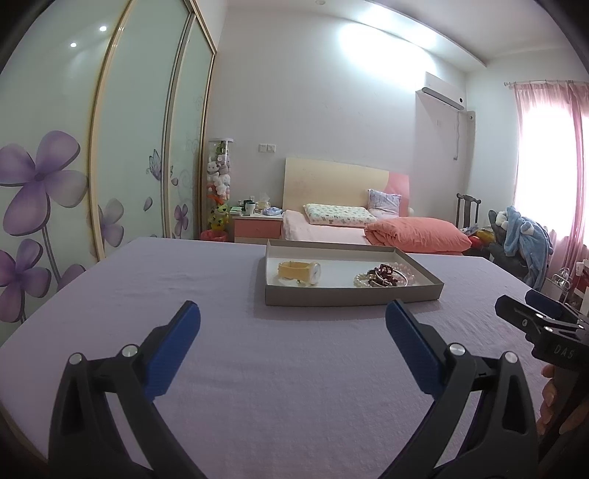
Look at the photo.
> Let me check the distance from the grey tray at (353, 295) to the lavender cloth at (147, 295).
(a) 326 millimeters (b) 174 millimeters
a
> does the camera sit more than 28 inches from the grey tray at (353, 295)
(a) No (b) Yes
a
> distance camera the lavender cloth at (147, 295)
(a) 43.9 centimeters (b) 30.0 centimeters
b
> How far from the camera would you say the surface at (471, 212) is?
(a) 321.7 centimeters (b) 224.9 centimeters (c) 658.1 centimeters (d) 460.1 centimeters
b
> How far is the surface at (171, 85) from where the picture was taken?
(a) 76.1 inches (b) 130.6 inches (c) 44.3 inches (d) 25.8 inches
c
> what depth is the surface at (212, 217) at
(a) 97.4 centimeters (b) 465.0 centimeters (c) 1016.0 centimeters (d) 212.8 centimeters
d
